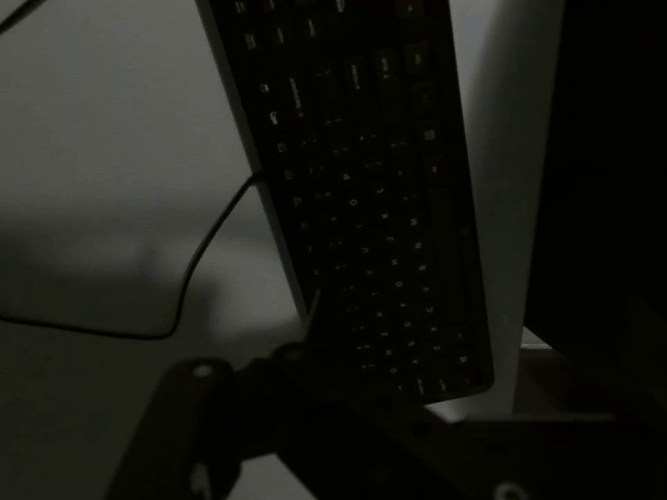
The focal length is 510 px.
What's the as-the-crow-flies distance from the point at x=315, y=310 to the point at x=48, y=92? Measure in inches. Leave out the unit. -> 12.2
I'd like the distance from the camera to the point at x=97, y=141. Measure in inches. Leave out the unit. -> 14.6
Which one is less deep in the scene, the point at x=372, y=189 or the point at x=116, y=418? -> point at x=372, y=189
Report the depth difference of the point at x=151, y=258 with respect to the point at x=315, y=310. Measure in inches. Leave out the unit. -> 10.7
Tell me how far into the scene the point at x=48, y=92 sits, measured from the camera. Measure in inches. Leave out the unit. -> 14.1
